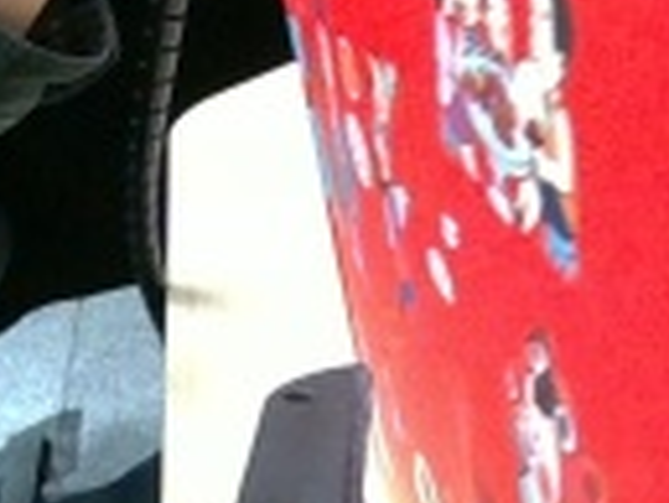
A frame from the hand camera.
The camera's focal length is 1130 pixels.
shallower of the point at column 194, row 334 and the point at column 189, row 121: point at column 194, row 334
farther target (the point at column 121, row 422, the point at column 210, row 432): point at column 121, row 422
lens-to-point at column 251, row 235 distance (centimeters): 45.6
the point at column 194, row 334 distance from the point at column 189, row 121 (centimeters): 18.1
